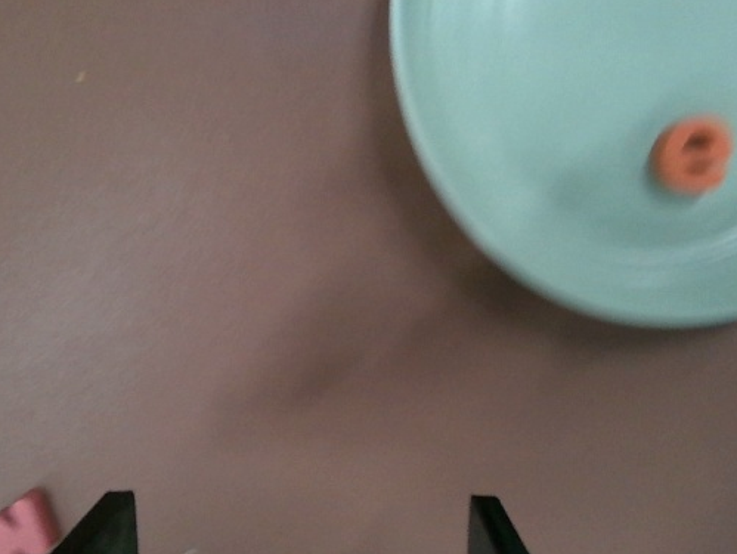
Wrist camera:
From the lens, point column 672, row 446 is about 23.3 cm away.
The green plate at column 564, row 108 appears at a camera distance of 20.8 cm.
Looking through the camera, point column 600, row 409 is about 22.9 cm away.
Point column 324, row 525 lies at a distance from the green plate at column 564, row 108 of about 18.5 cm.
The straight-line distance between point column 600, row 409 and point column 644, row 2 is 15.1 cm.
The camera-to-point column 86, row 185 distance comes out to 20.7 cm.
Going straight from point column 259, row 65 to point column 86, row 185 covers 7.7 cm.
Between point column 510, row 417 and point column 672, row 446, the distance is 6.9 cm.
